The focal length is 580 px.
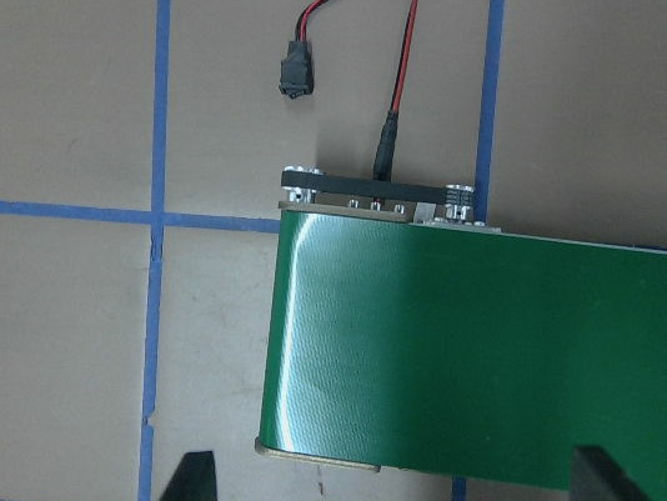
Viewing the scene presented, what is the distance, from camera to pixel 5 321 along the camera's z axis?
459mm

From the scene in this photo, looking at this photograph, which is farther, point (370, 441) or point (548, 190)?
point (548, 190)

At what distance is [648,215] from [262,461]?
333 millimetres

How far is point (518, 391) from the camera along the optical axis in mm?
349

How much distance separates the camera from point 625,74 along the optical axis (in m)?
0.396

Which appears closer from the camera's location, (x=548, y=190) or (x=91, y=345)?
(x=548, y=190)

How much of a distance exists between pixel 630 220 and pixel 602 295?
9.0cm

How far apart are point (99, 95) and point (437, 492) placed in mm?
391

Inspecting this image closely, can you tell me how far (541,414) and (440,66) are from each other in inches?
9.54

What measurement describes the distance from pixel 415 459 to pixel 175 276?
22.0 centimetres

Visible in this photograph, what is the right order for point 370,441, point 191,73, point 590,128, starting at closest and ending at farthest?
point 370,441
point 590,128
point 191,73

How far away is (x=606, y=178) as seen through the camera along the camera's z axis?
0.402m

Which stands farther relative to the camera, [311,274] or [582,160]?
[582,160]

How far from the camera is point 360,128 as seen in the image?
41.8cm

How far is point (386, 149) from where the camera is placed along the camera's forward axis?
410 millimetres

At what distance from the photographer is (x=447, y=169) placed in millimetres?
413

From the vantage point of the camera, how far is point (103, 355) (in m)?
0.452

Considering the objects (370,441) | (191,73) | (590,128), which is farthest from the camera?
(191,73)

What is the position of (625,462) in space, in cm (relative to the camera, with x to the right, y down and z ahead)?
(17.5, 12.7, 34.3)

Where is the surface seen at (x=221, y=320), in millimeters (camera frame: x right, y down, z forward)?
(-84, 53, 439)

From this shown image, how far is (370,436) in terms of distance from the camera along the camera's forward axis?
14.03 inches

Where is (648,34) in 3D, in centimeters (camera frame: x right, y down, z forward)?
(21.6, -14.8, 39.3)

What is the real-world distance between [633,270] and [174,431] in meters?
0.345
